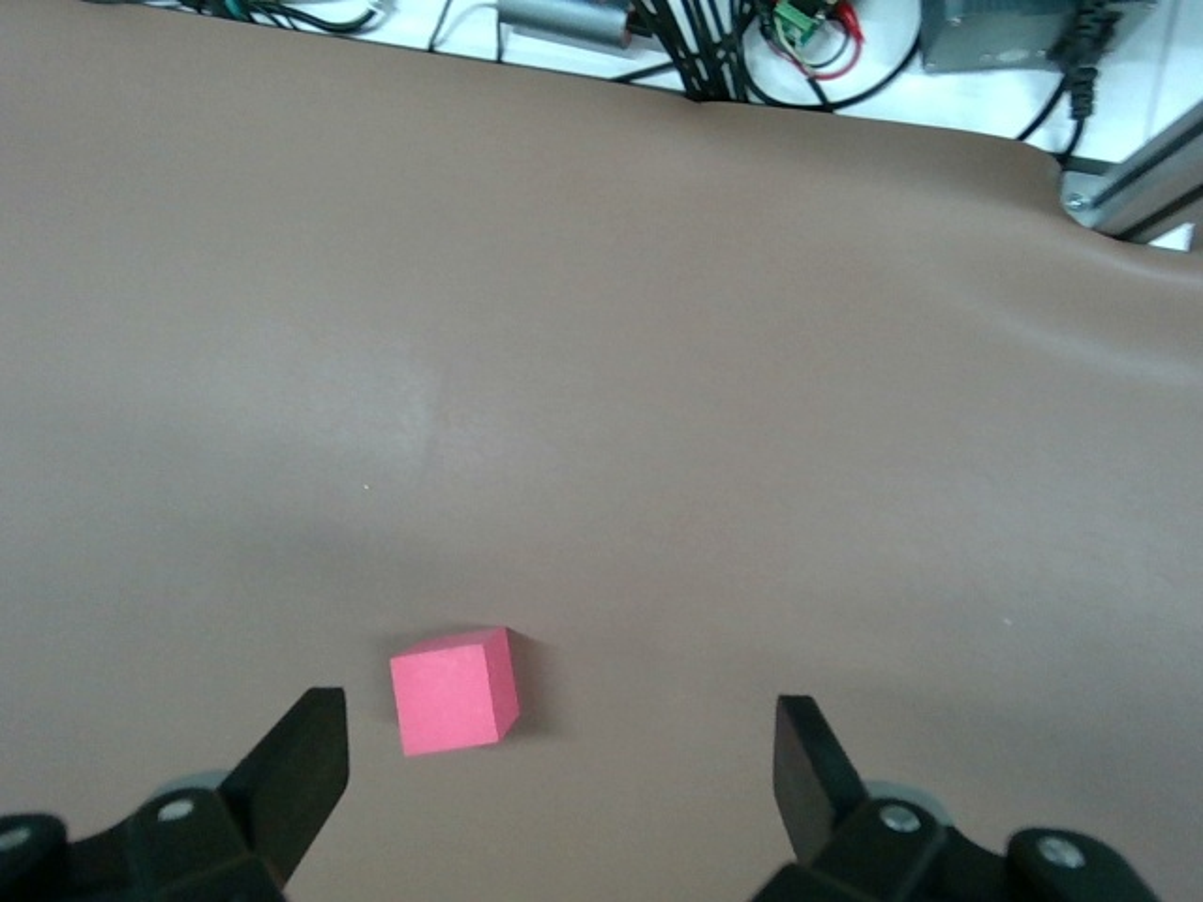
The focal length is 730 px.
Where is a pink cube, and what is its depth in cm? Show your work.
Location: (455, 690)
Endpoints: (394, 701), (517, 682)
Size in pixels = √((517 - 394)² + (701 - 682)²) = 124 px
Real size ≈ 7.8 cm
Distance = focal length × real size / size in pixels = 730 × 7.8 / 124 = 45.9 cm
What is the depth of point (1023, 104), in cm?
47.7
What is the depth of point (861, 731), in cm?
46.2
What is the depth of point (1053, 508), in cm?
45.8
